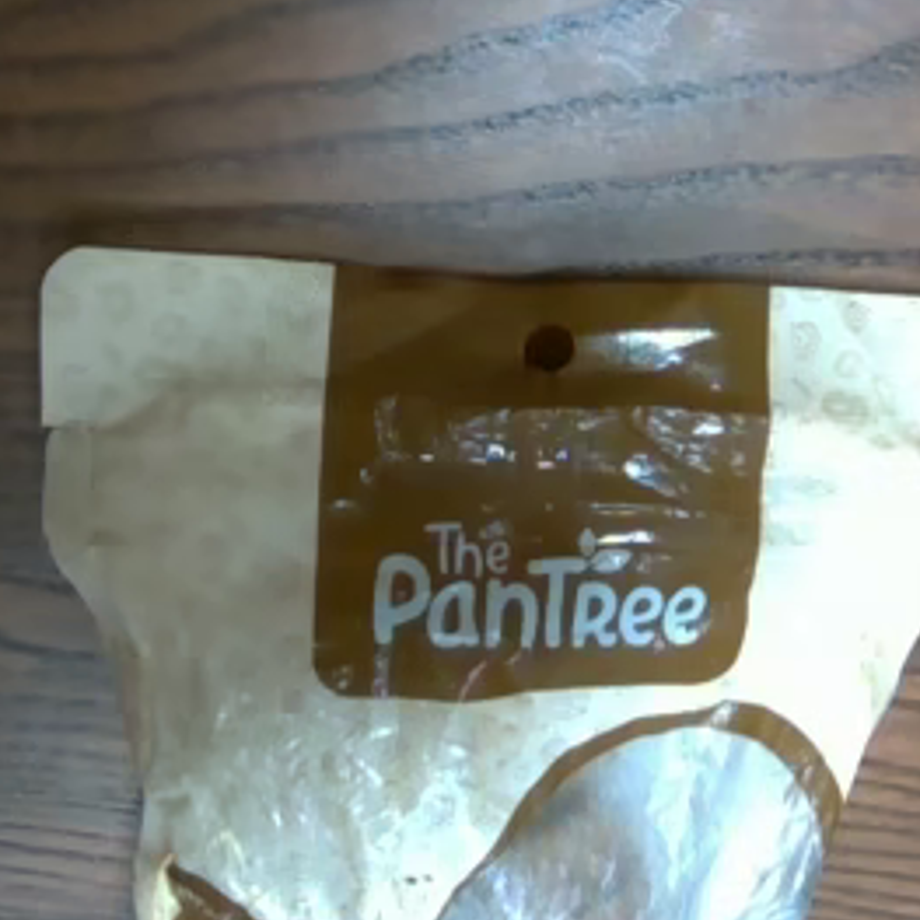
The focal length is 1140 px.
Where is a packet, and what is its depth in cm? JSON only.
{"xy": [512, 540], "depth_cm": 17.3}
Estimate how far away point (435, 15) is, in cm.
17.4
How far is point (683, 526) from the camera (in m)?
0.18
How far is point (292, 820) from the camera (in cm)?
18.1
